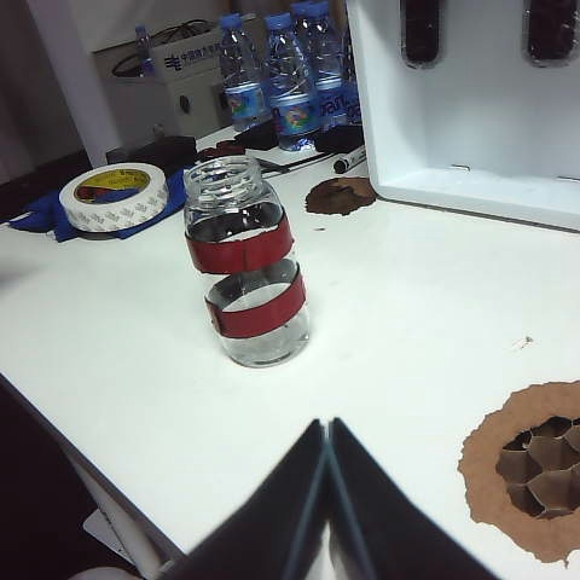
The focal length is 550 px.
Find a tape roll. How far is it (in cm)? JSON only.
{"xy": [93, 204], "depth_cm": 58.3}
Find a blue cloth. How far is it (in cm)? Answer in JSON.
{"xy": [47, 216], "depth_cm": 66.1}
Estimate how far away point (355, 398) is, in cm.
32.6
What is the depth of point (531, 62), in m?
0.389
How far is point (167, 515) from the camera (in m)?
0.282
